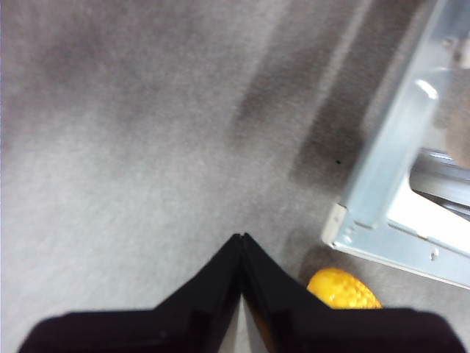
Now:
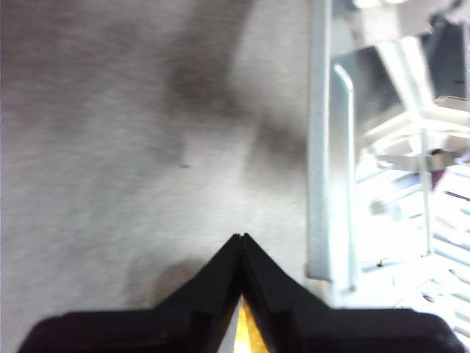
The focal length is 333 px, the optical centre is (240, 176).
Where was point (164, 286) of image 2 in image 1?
[316, 267]
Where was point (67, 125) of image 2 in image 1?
[274, 122]
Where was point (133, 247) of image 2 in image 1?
[298, 224]
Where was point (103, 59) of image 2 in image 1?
[303, 78]
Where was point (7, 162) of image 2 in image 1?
[237, 142]
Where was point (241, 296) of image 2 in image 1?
on the gripper
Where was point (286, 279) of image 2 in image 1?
on the gripper
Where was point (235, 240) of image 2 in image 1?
on the gripper
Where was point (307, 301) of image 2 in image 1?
on the gripper
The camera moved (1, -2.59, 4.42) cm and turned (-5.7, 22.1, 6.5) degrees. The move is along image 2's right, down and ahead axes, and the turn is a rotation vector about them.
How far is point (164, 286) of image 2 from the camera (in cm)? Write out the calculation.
Match in image 1: (316, 267)
Lens distortion: small
With the camera's turn undone = (316, 267) rotated by (5.7, -22.1, -6.5) degrees = (193, 229)
Disparity in y = 229 - 286 = -57 px
Pixels from centre = 229 - 176 = 53 px
Depth = (focal length · move down - pixels from centre · move ahead) / disparity = (333 · (-2.59) - 53 · 4.42) / (-57) = (-862.47 - 234.26) / (-57) = -1096.73 / (-57) = 19.2 cm
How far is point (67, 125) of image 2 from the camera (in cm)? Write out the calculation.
Match in image 1: (274, 122)
Lens distortion: small
With the camera's turn undone = (274, 122) rotated by (5.7, -22.1, -6.5) degrees = (133, 88)
Disparity in x = 133 - 67 = 66 px
Pixels from centre = 133 - 240 = -107 px
Depth = (focal length · move right - pixels from centre · move ahead) / disparity = (333 · 1 - (-107) · 4.42) / 66 = (333 - (-472.94)) / 66 = 805.94 / 66 = 12.2 cm
